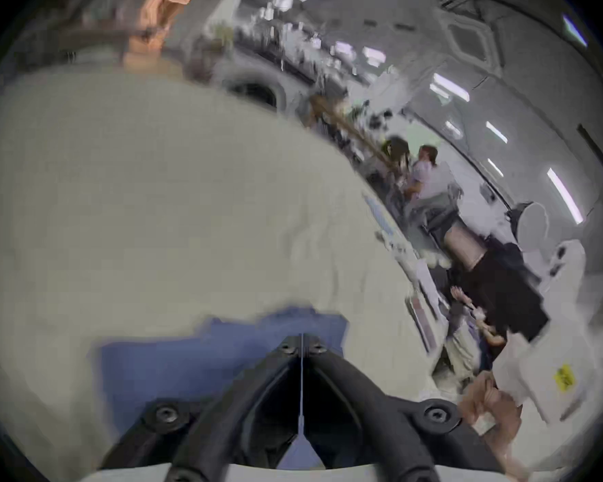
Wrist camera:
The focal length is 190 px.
pixel (210, 203) distance from viewpoint: 242 millimetres.
pixel (371, 145) vs pixel (280, 217) closest: Pixel (280, 217).
depth order pixel (199, 140) vs pixel (354, 201) - farther: Pixel (354, 201).
sensor-to-pixel (407, 370) distance: 284 millimetres.
